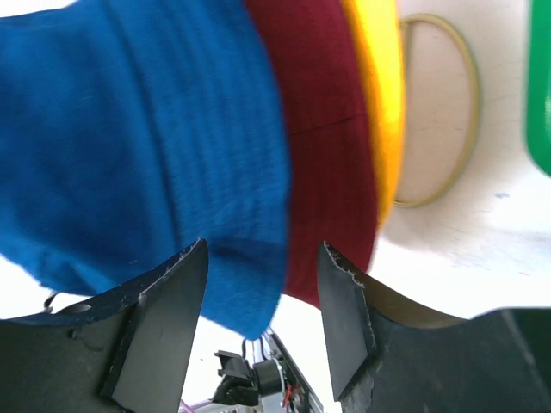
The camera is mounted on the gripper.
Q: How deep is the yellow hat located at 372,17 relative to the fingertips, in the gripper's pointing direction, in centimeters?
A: 5.9 centimeters.
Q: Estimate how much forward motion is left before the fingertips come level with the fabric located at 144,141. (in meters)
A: 0.024 meters.
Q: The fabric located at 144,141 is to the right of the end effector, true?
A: No.
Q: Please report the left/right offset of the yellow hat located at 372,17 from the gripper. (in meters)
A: Right by 0.043 meters.
